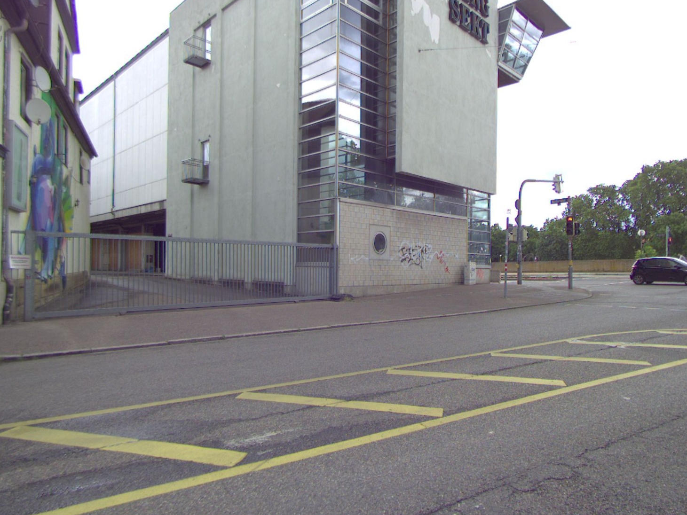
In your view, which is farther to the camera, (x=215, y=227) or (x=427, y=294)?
(x=215, y=227)

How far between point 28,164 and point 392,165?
483 inches

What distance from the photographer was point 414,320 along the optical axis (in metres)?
11.2

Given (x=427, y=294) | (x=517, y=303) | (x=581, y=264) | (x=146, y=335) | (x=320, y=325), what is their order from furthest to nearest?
1. (x=581, y=264)
2. (x=427, y=294)
3. (x=517, y=303)
4. (x=320, y=325)
5. (x=146, y=335)

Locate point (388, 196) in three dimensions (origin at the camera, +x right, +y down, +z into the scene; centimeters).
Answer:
(194, -255, 2005)

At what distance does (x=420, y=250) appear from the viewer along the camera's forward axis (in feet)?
70.5

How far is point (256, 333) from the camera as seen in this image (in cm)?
958

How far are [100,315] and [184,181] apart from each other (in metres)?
15.9

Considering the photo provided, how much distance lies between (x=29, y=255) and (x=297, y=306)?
748 centimetres

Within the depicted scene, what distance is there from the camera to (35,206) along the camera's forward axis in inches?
520

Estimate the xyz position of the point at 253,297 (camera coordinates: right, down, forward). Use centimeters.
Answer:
(-285, 122, 1468)

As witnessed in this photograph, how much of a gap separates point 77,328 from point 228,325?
9.80 ft

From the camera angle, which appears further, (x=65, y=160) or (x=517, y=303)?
(x=65, y=160)

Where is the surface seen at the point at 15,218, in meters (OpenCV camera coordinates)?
(-8.07, -0.93, 11.32)

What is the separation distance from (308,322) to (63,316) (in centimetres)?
571

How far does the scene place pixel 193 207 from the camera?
25.2 metres

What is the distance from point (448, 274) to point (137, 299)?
14.6m

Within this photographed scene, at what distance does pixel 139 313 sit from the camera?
1155cm

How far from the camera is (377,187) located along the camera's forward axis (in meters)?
19.3

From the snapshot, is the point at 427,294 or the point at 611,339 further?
the point at 427,294

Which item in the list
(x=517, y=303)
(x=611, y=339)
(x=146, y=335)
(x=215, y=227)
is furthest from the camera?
(x=215, y=227)

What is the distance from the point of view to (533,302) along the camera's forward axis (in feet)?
49.8

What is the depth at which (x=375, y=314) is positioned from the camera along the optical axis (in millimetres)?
12586
